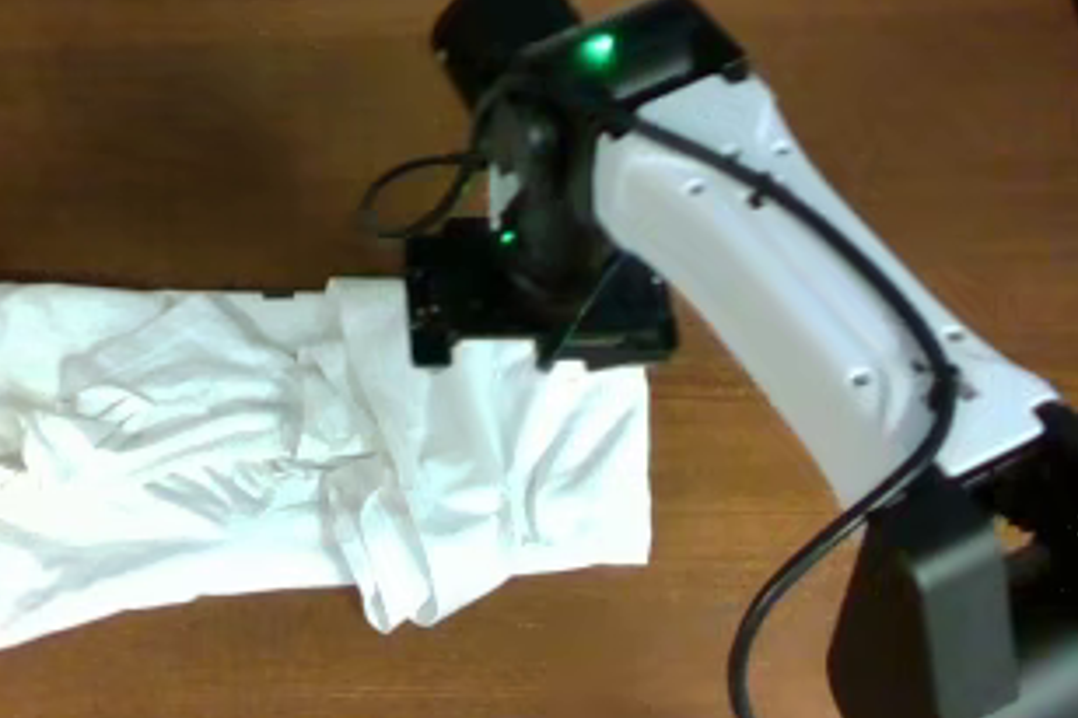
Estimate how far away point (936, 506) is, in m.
0.468
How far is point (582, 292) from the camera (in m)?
0.722
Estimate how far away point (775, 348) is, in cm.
53.9
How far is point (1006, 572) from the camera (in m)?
0.466
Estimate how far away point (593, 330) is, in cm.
75.3
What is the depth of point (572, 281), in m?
0.712
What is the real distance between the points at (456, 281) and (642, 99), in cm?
19.4
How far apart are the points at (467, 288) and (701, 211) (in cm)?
21.3
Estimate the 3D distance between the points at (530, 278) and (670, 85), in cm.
15.8
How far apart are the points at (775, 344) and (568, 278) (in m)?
0.181
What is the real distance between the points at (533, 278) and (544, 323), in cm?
3.6
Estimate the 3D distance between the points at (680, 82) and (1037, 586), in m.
0.212
